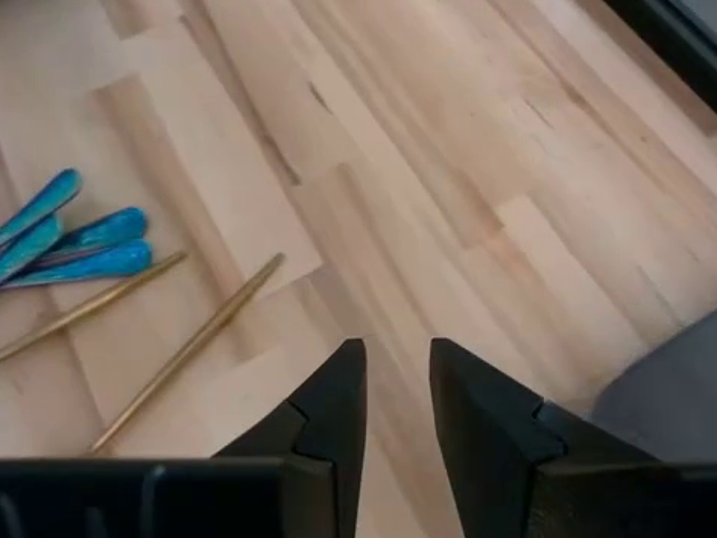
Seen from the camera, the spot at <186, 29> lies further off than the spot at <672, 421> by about 0.09 meters.
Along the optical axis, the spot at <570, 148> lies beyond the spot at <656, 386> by 0.05 meters.
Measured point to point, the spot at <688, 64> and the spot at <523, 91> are 0.10 meters apart.
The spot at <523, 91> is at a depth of 0.30 meters.
